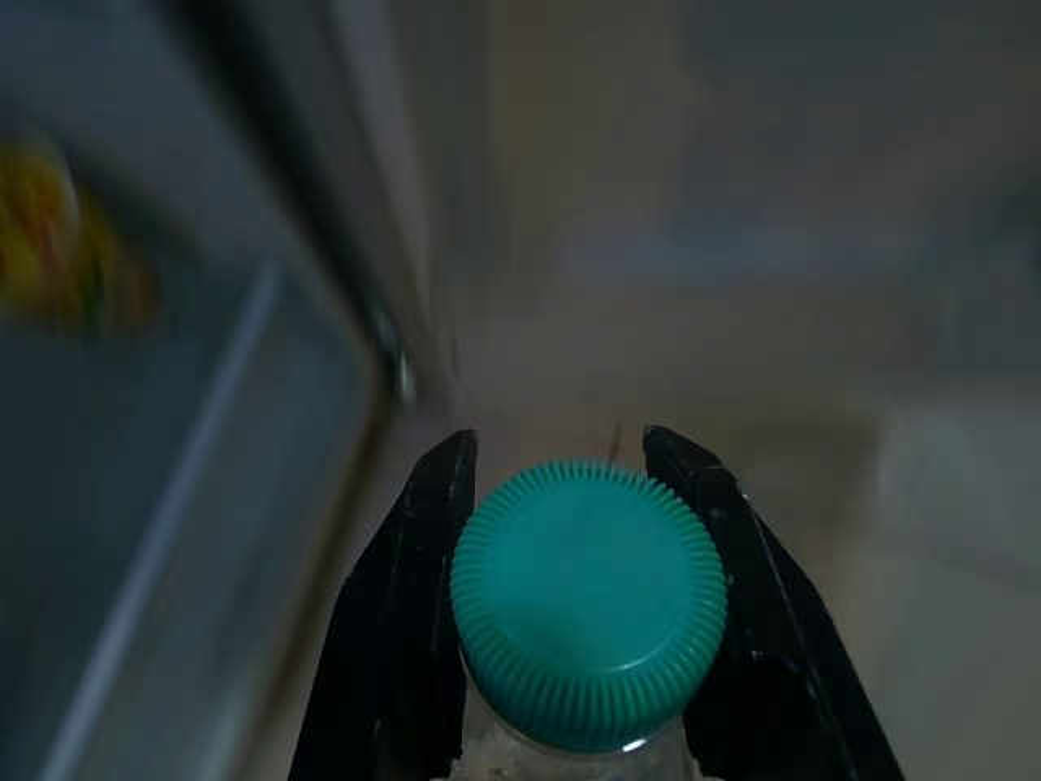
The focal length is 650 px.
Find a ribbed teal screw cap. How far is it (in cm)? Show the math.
Location: (591, 589)
Edges: (452, 607), (724, 607)
Size in pixels = 724 - 452 = 272 px
True size ≈ 2.9 cm
Distance = focal length × true size / size in pixels = 650 × 2.9 / 272 = 6.9 cm
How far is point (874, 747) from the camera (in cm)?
6.0
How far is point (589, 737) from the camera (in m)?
0.063
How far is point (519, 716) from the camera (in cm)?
6.5
